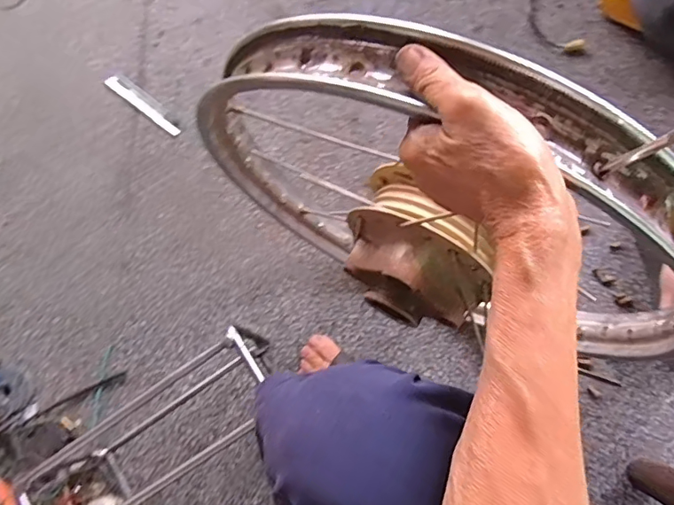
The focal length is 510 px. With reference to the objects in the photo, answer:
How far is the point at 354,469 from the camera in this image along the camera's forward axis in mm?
225

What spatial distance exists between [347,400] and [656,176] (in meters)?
0.216

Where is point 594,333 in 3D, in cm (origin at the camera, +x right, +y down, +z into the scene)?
(28.2, 8.9, 53.6)

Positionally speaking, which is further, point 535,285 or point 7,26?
point 7,26

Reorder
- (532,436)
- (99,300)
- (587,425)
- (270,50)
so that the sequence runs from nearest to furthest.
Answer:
(532,436)
(270,50)
(587,425)
(99,300)

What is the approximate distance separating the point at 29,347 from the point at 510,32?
884 millimetres

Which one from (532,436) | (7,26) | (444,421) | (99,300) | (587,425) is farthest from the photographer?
(7,26)

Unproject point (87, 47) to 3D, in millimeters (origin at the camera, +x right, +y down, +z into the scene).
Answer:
(-429, -355, 913)

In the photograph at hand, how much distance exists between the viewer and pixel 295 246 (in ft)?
2.465

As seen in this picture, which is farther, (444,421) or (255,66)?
(255,66)

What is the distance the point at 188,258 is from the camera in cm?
76.9

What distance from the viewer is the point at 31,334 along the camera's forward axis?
0.762 meters

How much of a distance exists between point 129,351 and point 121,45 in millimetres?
531

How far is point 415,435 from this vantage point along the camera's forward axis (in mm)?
230

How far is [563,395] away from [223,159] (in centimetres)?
42.0

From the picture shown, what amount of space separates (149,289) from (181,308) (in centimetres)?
6.1

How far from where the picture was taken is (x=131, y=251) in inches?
30.97

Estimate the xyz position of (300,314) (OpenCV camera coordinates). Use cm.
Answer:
(-5.1, 8.7, 72.0)

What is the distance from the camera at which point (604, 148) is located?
0.892ft

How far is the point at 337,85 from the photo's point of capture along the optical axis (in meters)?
0.284

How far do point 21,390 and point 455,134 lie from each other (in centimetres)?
72.9

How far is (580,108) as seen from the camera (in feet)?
0.877

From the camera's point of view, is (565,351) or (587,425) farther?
(587,425)
